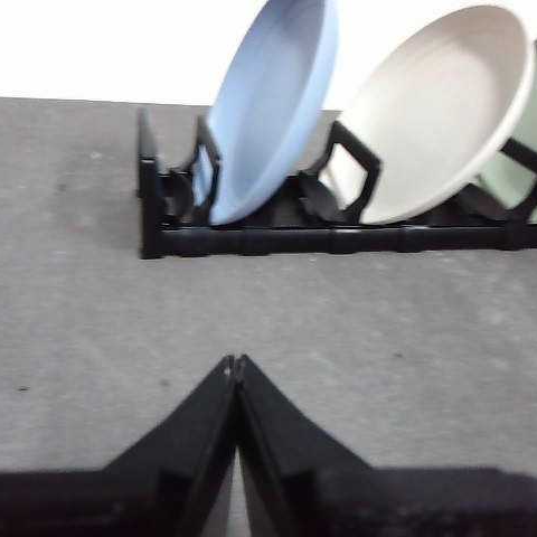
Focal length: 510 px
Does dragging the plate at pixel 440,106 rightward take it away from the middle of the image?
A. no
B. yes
B
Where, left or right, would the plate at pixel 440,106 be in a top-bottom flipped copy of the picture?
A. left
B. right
B
